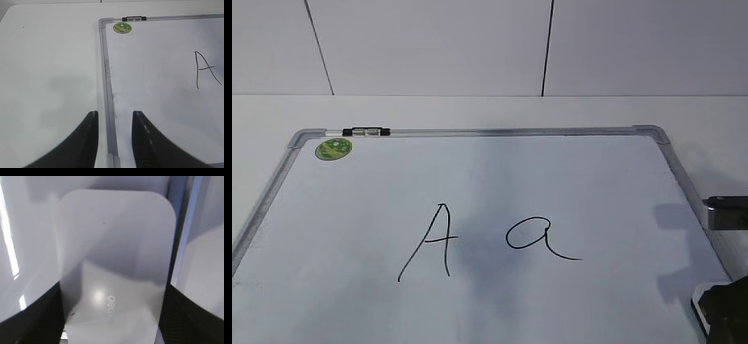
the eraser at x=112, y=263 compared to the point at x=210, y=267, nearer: The eraser at x=112, y=263
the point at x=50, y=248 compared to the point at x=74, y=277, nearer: The point at x=74, y=277
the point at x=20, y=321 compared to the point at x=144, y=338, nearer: The point at x=20, y=321
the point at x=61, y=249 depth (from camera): 0.092 m
